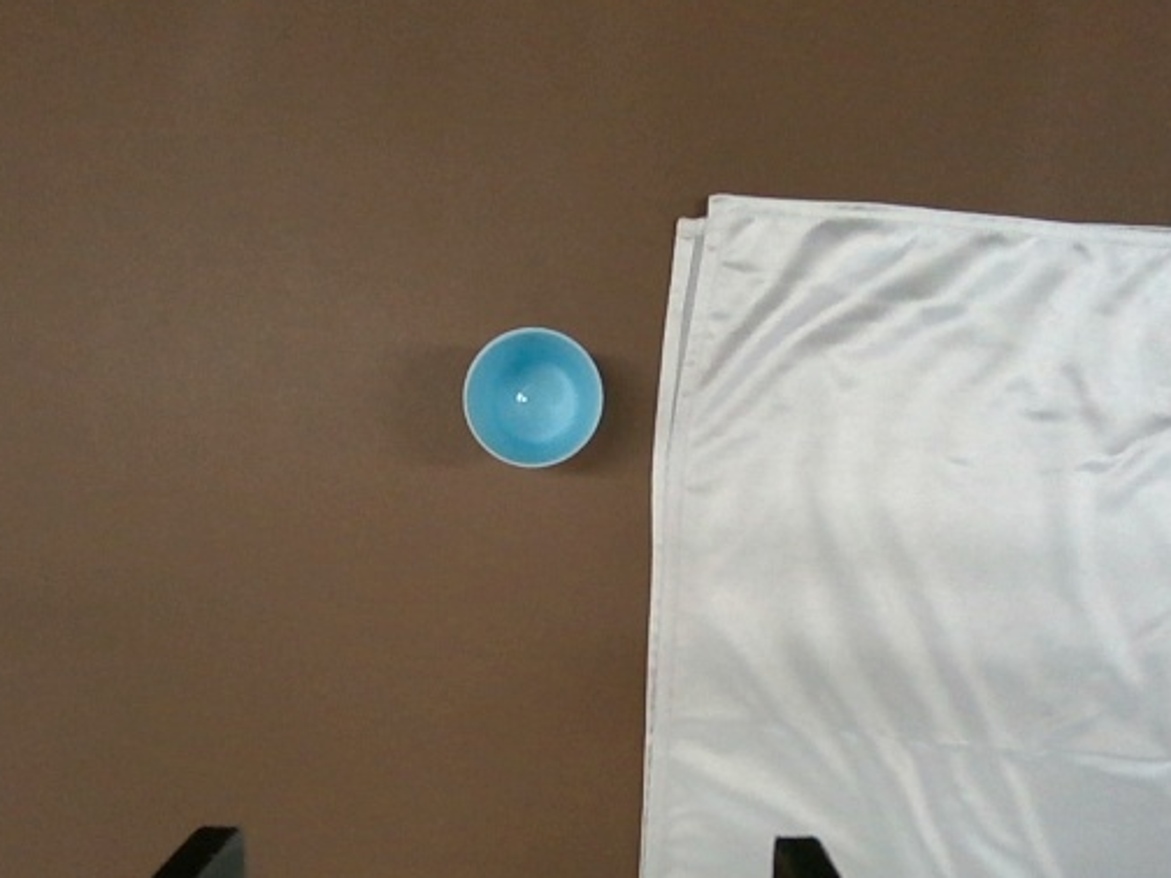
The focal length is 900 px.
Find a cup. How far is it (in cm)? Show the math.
Location: (533, 398)
Endpoints: (533, 328), (533, 468)
Size in pixels = 468 - 328 = 140 px
True size ~ 8.4 cm
Distance from the camera = focal length * true size / size in pixels = 900 * 8.4 / 140 = 54.0 cm
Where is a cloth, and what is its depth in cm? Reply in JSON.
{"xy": [979, 623], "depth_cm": 59.7}
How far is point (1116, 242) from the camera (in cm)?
57.0
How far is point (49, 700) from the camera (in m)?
0.596
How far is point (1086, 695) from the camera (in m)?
0.604
